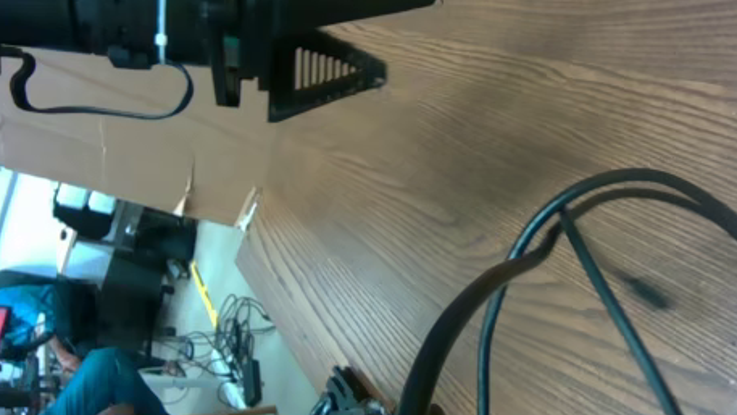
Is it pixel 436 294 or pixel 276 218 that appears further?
pixel 276 218

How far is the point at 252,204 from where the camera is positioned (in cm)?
90.6

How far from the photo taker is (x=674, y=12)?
14.40 inches

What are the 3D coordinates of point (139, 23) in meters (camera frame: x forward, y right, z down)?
(0.246, -0.101, -0.081)

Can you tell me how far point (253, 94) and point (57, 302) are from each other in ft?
10.159

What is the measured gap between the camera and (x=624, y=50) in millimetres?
391

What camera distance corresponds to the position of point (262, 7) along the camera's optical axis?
0.761ft

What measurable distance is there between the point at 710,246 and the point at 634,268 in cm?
5.0

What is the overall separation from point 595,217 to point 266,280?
539 mm

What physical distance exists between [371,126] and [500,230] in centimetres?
27.0

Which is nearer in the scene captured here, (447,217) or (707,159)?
(707,159)

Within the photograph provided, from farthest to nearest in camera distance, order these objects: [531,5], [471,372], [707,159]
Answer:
[531,5] > [471,372] > [707,159]

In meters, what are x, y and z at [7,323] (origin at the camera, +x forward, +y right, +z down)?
(2.448, -1.613, 0.525)

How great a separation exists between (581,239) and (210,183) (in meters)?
0.635

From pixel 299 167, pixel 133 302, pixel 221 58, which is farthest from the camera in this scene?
pixel 133 302

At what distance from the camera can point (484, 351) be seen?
0.417 m

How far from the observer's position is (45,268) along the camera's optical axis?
150.35 inches

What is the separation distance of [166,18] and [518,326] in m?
0.319

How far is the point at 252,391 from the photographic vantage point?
261.5 centimetres

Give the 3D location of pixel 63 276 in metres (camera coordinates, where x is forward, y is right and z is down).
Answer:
(3.644, -2.029, 0.471)

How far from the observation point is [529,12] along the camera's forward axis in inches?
19.14

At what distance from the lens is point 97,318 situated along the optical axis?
352.3 cm

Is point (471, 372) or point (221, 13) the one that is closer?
point (221, 13)
